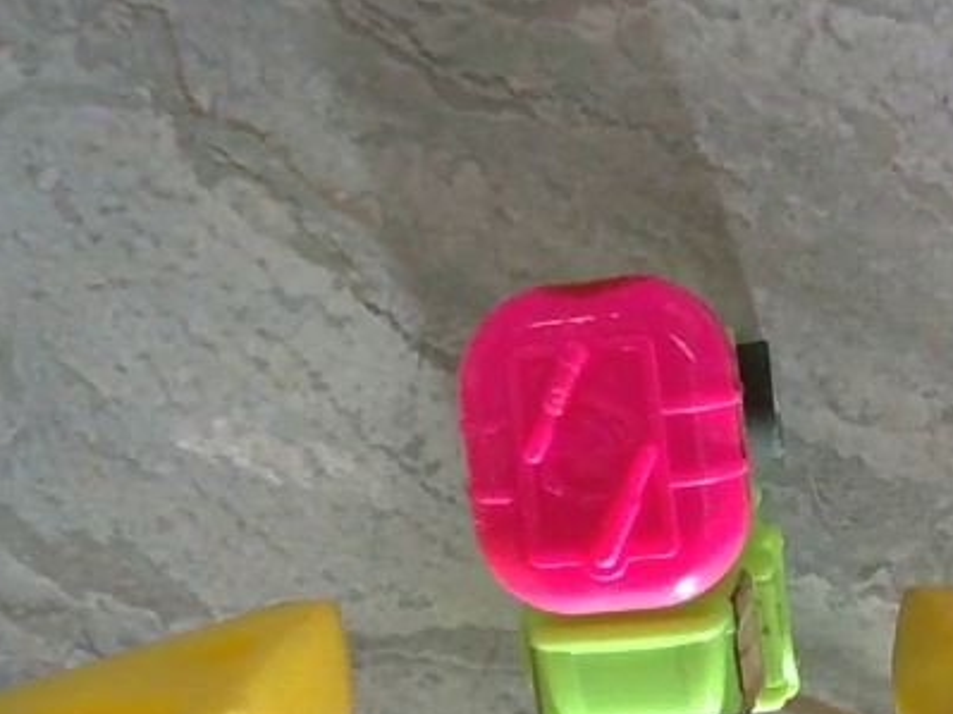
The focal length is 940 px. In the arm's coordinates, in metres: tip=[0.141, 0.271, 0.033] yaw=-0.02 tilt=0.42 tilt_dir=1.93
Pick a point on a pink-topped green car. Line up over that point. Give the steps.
Pink-topped green car: pixel (615, 488)
Going straight down, the gripper lands at: (622, 640)
Error right in the image ≈ 0.002 m
Error up in the image ≈ 0.019 m
Image right, in the arm's axes = (cos(yaw), sin(yaw)) = (cos(-0.02), sin(-0.02)) = (1.000, -0.020)
Image up, in the arm's axes = (-sin(yaw), cos(yaw)) = (0.020, 1.000)
Move = error right × image right + error up × image up = 0.002 × (1.000, -0.020) + 0.019 × (0.020, 1.000) = (0.002, 0.019) m
Goal = tip + move = (0.141, 0.271) + (0.002, 0.019) = (0.143, 0.290) m
Length of the move = √(0.002² + 0.019²) = 0.019 m
Lined up already (within 0.02 m)? 0.019 < 0.02, so yes
